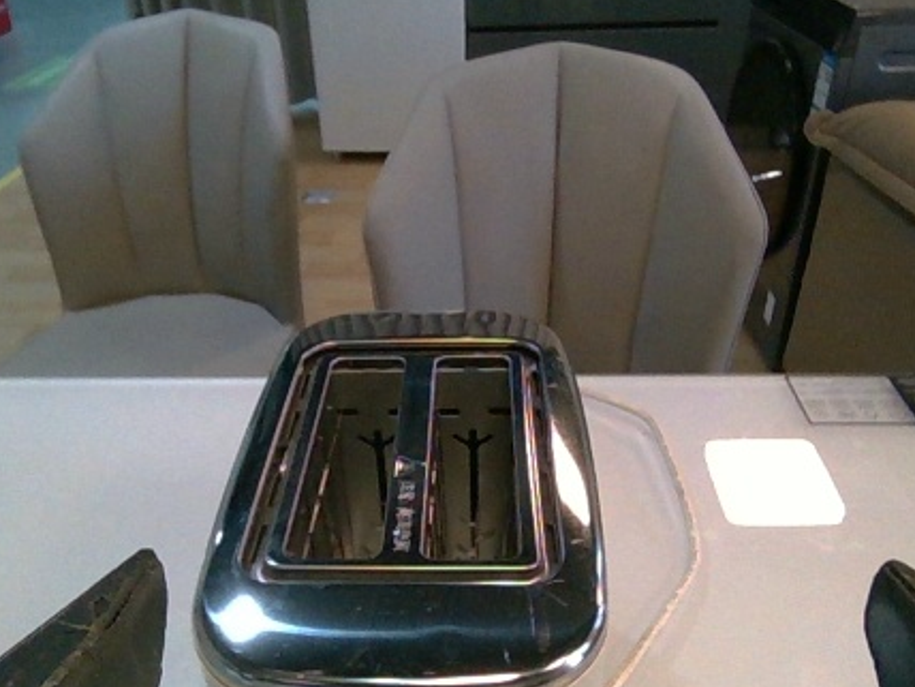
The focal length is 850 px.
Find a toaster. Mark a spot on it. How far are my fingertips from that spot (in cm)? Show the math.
Where the fingertips would meet: pixel (511, 586), depth ≈ 10.0 cm
Toaster: pixel (398, 611), depth ≈ 29.2 cm
Ahead = object depth - fingertip depth = 29.2 - 10.0 = 19.2 cm
Right of the fingertips ≈ -2.4 cm
Down from the fingertips ≈ 5.1 cm
Straight-line distance = √(ahead² + right² + down²) = √(19.2² + (-2.4)² + 5.1²) = 20.0 cm
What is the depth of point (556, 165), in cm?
109.3
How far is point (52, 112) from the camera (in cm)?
135.7
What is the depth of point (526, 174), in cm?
108.7
